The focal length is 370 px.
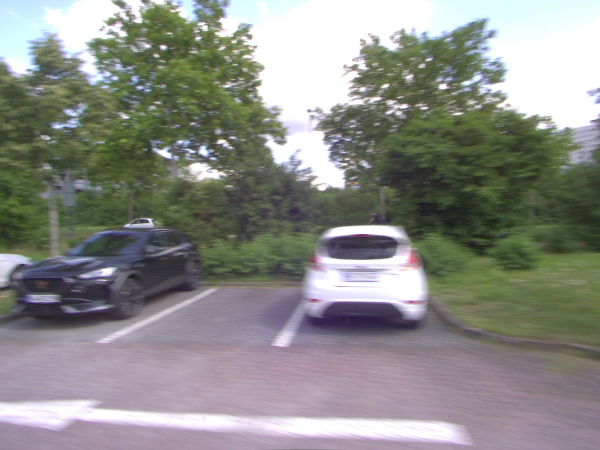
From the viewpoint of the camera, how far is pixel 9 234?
690 inches

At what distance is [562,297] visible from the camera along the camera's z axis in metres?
5.57

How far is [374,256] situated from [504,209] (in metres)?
10.5

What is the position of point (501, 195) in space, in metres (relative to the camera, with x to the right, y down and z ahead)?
(6.66, -0.94, 12.21)

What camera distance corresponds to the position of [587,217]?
14308 mm

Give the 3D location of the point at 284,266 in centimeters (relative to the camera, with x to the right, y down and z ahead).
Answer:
(-41, 101, 931)

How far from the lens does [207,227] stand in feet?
47.4

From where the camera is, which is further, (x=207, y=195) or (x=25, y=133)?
(x=207, y=195)

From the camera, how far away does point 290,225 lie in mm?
14499

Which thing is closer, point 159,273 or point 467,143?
point 159,273

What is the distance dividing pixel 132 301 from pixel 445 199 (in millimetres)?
9802

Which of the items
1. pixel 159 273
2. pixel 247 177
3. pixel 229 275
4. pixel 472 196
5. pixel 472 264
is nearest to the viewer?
pixel 159 273

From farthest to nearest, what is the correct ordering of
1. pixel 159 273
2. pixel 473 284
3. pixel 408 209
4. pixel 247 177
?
pixel 247 177 > pixel 408 209 > pixel 473 284 > pixel 159 273

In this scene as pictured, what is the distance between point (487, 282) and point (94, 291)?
25.1 ft

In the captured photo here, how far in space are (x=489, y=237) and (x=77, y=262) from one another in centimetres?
1286

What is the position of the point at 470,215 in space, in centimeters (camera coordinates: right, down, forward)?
(611, -34, 1320)

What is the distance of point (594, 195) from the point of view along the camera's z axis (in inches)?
548

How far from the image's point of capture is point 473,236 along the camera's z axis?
1400 centimetres

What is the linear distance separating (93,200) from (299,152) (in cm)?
5714

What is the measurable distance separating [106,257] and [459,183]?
409 inches

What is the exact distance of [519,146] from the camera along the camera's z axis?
520 inches

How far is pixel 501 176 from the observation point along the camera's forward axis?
12.8 meters

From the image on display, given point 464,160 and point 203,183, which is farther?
point 203,183
